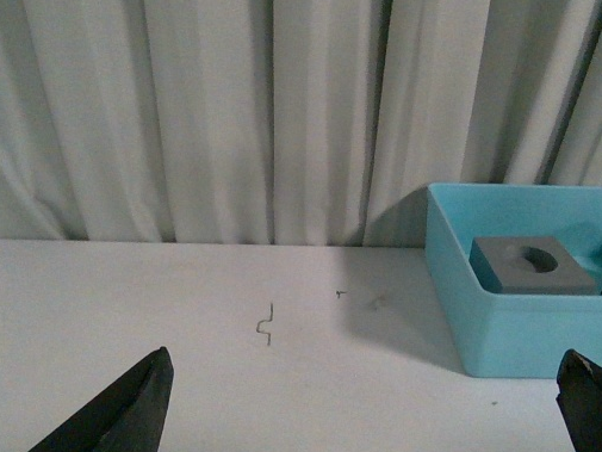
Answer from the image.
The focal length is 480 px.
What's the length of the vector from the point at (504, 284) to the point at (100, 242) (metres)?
0.516 metres
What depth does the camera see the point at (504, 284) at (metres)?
About 0.426 metres.
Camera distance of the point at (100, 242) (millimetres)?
The depth is 657 millimetres.
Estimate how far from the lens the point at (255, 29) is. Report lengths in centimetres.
About 50.9 centimetres.
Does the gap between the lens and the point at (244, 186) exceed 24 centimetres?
Yes
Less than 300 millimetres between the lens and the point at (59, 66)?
No
